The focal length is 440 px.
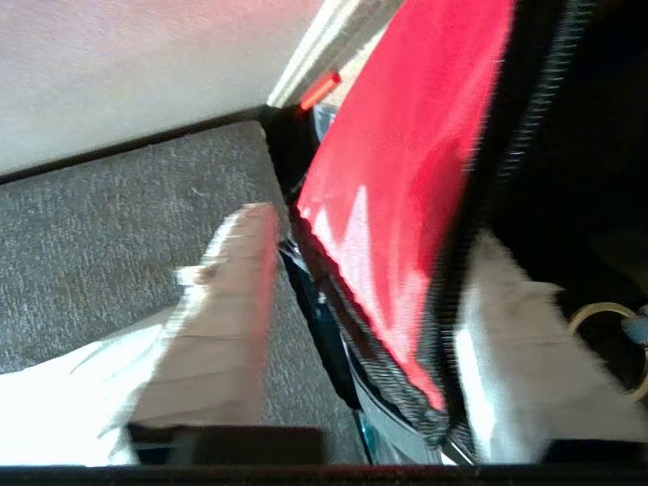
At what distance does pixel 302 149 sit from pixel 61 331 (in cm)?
49.1

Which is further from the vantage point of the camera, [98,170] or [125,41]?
[98,170]

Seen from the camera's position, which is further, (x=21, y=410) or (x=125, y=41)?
(x=21, y=410)

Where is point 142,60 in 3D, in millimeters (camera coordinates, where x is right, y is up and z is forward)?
(-155, 156, 366)

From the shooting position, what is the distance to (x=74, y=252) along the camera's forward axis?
25.65 inches

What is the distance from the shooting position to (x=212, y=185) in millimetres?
700

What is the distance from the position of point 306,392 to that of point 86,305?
15.69 inches

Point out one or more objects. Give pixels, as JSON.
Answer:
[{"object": "red-lined lid", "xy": [397, 202]}]

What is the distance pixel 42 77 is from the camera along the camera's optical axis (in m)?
0.33

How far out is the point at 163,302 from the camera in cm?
68.7

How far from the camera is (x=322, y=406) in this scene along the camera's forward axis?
2.599ft

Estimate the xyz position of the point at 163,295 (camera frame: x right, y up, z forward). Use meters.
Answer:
(-0.256, -0.085, 0.687)

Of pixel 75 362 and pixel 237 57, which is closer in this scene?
pixel 237 57

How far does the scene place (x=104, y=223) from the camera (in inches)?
26.01

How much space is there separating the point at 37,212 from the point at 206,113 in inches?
11.61

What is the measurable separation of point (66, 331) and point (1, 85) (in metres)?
0.45

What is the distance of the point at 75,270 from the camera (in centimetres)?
65.3

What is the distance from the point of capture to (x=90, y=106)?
17.47 inches
